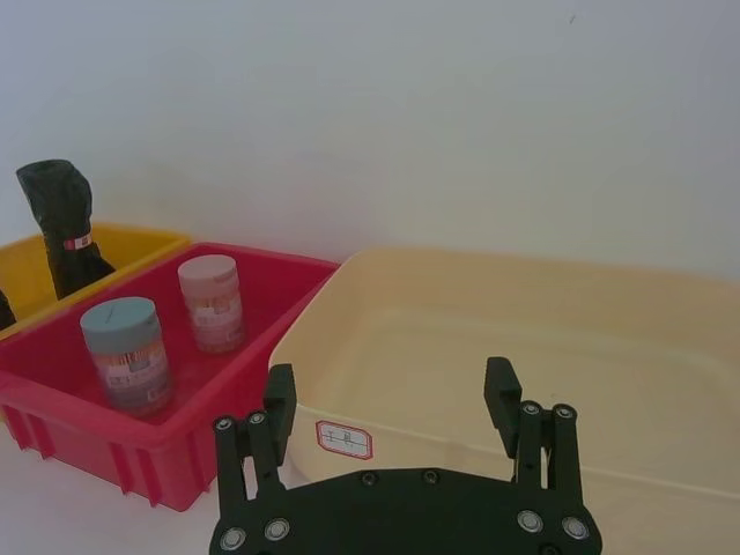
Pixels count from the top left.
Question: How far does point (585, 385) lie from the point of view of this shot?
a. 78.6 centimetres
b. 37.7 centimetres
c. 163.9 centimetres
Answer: b

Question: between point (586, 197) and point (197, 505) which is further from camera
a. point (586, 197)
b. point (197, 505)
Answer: a

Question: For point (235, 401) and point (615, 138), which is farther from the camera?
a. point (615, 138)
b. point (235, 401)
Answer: a

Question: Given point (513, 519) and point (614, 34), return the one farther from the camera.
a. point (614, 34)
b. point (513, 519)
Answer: a

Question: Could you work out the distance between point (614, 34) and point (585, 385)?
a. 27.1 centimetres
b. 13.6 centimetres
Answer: a

